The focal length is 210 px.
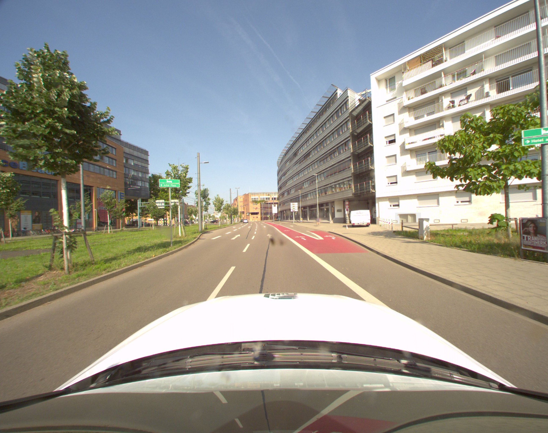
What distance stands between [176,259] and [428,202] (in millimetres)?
28880

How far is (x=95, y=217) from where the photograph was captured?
136ft

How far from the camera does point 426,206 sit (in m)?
25.5

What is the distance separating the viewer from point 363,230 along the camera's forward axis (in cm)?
1934

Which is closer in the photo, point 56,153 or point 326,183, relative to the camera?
point 56,153

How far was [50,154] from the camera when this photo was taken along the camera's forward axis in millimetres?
5199

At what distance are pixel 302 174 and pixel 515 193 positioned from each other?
39.4m

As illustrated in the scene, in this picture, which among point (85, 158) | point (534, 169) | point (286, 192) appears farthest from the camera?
point (286, 192)

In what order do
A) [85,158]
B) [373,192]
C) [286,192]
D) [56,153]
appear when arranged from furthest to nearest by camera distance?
[286,192], [373,192], [85,158], [56,153]

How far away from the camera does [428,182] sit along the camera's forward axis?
24846 millimetres

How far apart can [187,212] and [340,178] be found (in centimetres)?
4501

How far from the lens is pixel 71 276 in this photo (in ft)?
17.2

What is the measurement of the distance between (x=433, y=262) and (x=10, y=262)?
15.8 meters

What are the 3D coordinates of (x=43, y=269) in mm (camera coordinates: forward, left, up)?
(6461, 7374, -1690)

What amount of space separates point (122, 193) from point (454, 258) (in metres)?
72.2

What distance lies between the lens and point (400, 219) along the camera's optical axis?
27478mm

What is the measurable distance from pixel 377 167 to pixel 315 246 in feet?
76.6

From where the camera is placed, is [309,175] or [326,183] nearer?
[326,183]

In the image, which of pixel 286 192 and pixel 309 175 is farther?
pixel 286 192

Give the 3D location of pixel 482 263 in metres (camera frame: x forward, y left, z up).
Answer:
(5.52, -5.51, -1.29)

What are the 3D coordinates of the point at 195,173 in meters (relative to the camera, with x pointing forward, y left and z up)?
(25.26, 10.19, 5.03)

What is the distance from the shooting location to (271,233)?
21.8 m

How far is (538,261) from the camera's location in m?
5.32
